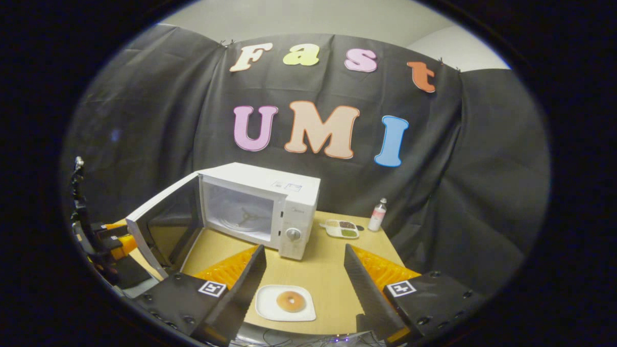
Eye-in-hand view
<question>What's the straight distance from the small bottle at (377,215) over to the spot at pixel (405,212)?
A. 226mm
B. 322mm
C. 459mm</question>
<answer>B. 322mm</answer>
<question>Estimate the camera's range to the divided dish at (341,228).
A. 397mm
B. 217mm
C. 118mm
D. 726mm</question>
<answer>D. 726mm</answer>
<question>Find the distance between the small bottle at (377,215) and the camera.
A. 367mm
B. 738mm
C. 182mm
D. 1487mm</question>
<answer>B. 738mm</answer>
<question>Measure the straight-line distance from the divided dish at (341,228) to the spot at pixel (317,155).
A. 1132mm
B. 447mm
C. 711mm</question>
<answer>B. 447mm</answer>
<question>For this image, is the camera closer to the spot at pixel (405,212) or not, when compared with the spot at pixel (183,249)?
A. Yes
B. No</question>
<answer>B. No</answer>
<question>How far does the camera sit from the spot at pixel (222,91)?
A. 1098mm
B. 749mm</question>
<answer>B. 749mm</answer>
